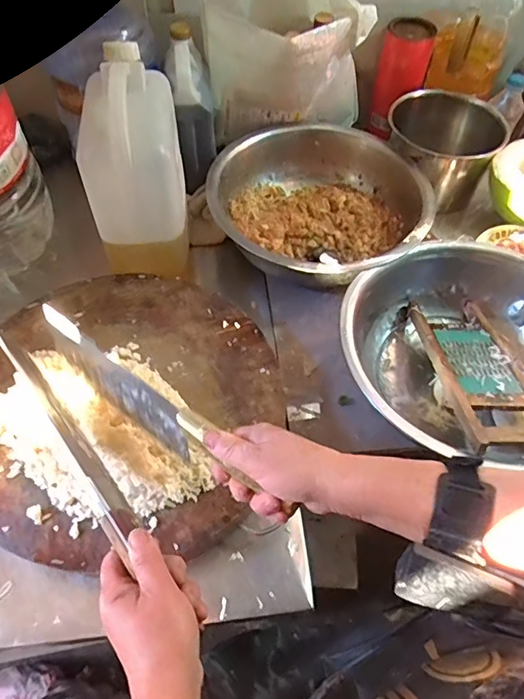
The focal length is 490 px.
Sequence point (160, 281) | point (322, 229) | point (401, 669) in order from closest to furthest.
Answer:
1. point (401, 669)
2. point (160, 281)
3. point (322, 229)

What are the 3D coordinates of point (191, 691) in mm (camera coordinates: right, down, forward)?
(-45, 220, 315)

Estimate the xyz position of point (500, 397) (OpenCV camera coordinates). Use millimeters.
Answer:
(276, 56, 568)

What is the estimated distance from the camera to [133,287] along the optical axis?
69.9 cm

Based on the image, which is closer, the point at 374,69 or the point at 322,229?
the point at 322,229

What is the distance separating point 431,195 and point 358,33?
30.7 centimetres

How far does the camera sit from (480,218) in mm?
1095

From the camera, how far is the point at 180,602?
0.34 m

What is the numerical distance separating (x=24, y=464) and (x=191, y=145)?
548 mm

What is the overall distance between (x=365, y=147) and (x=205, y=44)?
315mm

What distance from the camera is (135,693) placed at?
31.2 centimetres

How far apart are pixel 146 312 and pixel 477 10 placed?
73.9cm

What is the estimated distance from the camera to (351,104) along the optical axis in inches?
36.46

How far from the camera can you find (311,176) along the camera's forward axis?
89.8cm

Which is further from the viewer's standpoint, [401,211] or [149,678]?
[401,211]

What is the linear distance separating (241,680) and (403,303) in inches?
20.68

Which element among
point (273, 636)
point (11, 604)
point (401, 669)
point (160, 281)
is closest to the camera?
point (401, 669)

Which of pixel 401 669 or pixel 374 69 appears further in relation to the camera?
pixel 374 69

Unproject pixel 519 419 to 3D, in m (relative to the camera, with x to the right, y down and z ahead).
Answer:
(0.313, 0.085, 0.598)

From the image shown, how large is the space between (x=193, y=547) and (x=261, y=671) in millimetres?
183

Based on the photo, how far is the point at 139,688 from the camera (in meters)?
0.31

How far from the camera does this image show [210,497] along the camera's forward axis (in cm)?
52.9

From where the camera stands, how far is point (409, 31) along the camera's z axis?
86.8cm
